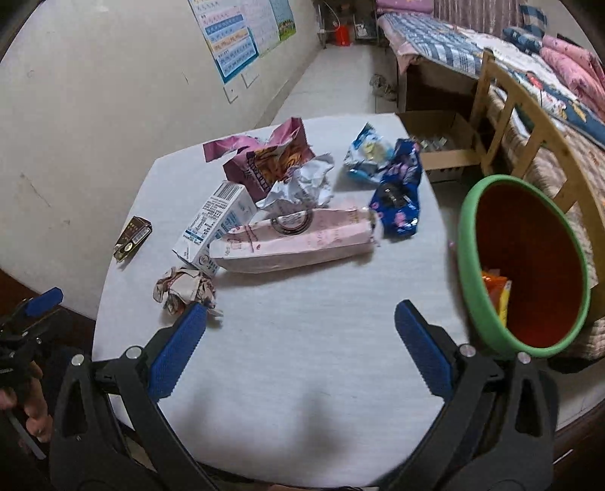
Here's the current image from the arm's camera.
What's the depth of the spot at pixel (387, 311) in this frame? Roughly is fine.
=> 21 cm
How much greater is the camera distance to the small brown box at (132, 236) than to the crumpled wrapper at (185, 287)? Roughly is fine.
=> 12 cm
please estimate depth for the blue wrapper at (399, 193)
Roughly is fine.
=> 25 cm
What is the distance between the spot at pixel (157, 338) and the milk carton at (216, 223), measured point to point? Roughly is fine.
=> 18 cm
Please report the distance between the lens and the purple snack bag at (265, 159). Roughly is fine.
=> 27 cm
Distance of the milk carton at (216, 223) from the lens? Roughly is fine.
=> 25 cm
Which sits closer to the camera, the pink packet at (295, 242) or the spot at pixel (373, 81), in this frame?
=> the pink packet at (295, 242)
